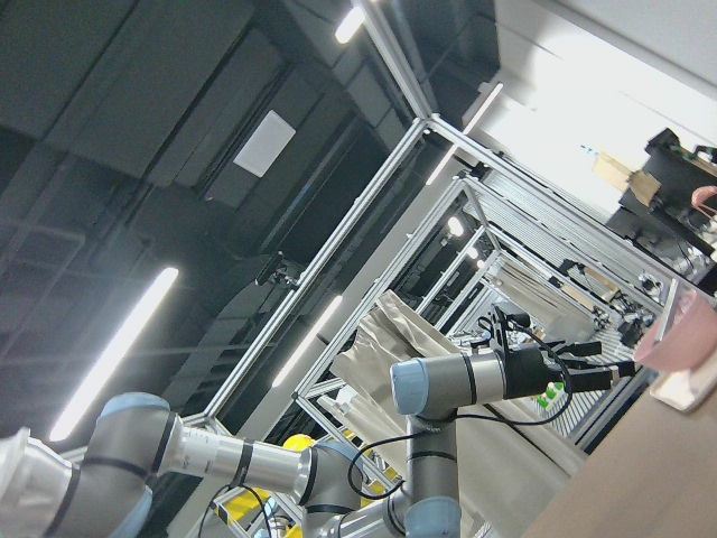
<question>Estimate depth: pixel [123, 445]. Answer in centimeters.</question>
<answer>The camera is 90.8 cm from pixel [123, 445].</answer>
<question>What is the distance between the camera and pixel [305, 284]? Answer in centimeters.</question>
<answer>Pixel [305, 284] sits about 160.0 cm away.</answer>
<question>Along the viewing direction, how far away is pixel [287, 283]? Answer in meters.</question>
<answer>About 1.611 m from the camera.</answer>
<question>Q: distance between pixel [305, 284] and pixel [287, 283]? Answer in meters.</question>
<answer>roughly 0.058 m</answer>
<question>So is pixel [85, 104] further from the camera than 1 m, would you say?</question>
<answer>yes</answer>
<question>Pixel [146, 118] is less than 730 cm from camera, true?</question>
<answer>yes</answer>
